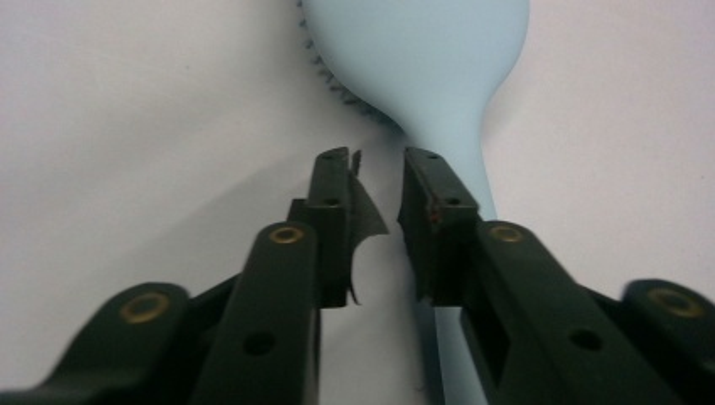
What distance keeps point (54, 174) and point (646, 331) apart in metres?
0.163

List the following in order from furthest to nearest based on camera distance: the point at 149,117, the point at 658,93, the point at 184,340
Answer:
the point at 658,93
the point at 149,117
the point at 184,340

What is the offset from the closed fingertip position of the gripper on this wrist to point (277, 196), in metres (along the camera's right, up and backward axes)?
(-0.033, -0.002, -0.022)

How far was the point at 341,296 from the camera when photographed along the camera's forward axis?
0.084 meters

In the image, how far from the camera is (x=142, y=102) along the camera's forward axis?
127 millimetres

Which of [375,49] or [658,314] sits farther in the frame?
[375,49]

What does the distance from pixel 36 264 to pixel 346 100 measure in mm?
117

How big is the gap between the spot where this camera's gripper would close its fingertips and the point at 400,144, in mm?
37

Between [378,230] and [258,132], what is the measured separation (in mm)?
55

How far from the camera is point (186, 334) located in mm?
58

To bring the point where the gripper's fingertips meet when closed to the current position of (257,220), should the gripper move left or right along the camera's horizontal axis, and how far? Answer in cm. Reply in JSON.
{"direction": "left", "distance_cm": 4.0}

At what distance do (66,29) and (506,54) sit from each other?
14.8 centimetres

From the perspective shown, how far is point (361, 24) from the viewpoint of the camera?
0.104 meters

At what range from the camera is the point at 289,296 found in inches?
2.37

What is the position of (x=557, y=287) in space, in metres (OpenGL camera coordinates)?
(0.035, -0.015, -0.064)

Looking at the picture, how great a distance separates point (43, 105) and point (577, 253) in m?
0.201

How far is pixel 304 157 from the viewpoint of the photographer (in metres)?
0.133

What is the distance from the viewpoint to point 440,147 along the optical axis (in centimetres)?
11.3

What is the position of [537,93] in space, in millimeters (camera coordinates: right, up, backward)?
(74, 45, -150)

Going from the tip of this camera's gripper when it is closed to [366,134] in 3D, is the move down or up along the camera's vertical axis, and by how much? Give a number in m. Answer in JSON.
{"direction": "up", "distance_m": 0.021}

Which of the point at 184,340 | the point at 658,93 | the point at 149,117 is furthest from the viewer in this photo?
the point at 658,93

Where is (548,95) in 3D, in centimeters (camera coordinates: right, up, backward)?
(7.9, 4.4, -15.0)

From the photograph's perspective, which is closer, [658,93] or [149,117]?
[149,117]

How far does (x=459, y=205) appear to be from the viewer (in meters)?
0.081

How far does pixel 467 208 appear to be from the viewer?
80 millimetres

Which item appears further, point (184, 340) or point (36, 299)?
point (36, 299)

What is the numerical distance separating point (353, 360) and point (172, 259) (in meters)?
0.071
